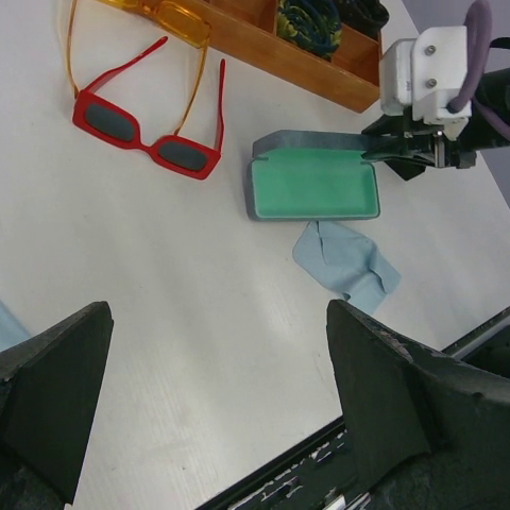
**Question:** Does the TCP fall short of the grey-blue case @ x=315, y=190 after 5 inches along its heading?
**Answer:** Yes

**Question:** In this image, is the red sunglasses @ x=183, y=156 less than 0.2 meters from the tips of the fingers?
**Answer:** No

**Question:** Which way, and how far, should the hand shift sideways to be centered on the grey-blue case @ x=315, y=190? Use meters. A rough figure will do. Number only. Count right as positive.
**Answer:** +0.11

